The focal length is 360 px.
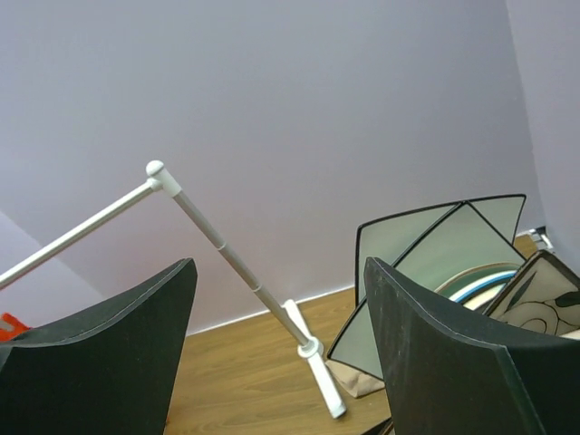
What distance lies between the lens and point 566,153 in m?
0.60

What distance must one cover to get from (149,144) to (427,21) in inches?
23.71

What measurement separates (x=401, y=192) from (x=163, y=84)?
552mm

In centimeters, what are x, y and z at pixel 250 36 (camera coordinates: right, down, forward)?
(-7.6, -33.2, 64.3)

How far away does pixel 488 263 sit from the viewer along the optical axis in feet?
1.27

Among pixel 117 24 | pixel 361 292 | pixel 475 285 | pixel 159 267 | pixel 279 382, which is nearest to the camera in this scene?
pixel 475 285

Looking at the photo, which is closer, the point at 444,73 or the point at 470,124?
the point at 444,73

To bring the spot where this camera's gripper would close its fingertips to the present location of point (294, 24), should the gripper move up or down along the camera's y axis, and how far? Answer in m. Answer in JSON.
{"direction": "up", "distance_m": 0.366}

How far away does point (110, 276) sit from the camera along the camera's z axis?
103.7 centimetres

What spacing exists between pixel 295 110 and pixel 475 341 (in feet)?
2.29

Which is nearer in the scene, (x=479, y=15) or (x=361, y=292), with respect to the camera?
(x=361, y=292)

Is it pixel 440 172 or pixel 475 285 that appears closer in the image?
pixel 475 285

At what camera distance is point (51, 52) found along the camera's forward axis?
0.69 meters

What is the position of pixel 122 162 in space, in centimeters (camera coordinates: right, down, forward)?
(-39.1, -13.1, 81.6)

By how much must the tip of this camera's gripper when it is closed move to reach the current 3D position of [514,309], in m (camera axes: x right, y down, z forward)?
(0.187, 0.054, 0.138)

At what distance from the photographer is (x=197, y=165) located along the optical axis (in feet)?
2.64

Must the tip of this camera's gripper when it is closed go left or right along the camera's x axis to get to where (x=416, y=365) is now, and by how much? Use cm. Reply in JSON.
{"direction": "right", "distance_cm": 3.7}

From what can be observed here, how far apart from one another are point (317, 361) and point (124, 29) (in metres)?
0.79

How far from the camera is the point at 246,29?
0.64m

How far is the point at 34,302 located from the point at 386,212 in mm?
906

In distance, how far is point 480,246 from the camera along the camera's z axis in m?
0.38

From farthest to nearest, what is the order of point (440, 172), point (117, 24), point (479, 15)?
point (440, 172) → point (117, 24) → point (479, 15)

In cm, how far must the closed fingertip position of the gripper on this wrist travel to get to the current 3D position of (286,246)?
77.2

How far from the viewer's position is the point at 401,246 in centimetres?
40.4

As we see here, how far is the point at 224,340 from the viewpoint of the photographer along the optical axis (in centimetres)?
105.3

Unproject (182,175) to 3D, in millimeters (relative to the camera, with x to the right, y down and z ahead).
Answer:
(-255, -102, 824)

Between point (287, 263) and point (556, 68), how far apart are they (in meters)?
0.68
